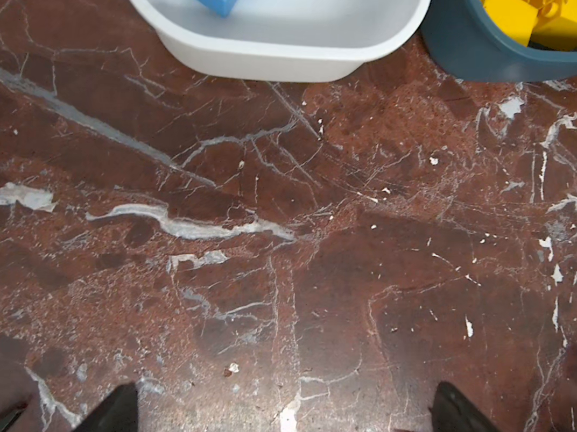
* **gripper advance to level with the white tub at <273, 58>:** 130 mm
* **fingers-to-white tub at <273, 58> vertical offset, tool frame:** 66 mm up
* **TCP lateral offset to the white tub at <273, 58>:** 3 mm to the left
